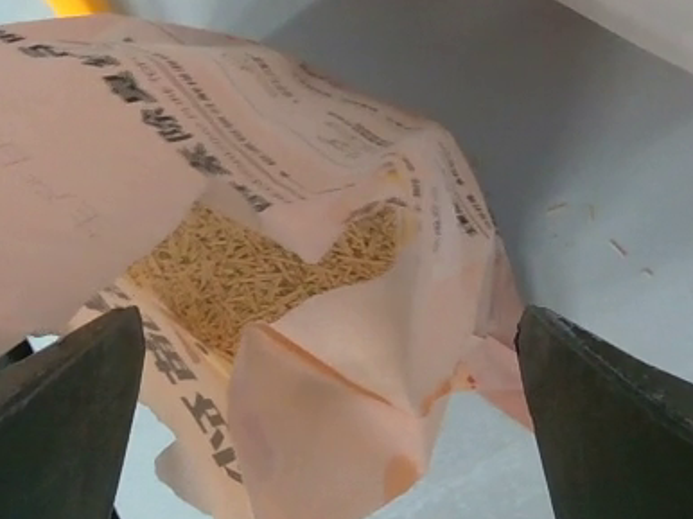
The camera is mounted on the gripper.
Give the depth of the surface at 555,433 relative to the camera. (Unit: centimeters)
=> Around 12.8 cm.
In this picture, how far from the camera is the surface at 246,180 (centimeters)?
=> Close to 15.7 cm.
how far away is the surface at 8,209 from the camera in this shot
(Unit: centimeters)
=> Close to 11.6 cm.
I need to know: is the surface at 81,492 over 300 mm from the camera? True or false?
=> False.
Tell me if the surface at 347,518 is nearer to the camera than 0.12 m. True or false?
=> False.
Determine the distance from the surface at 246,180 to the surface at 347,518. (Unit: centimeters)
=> I get 8.5 cm.
